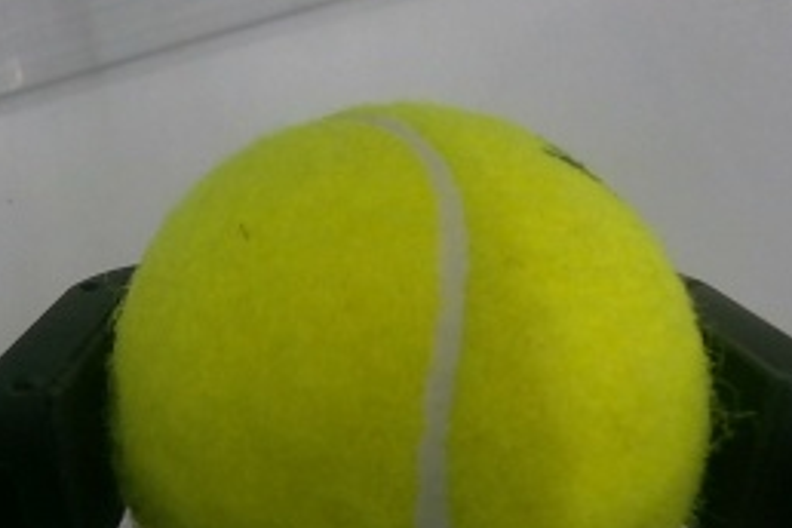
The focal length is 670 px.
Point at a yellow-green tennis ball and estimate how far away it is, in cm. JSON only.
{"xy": [412, 385], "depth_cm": 6.0}
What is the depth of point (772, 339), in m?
0.080
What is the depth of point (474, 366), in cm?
6.0
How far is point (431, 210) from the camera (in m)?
0.064
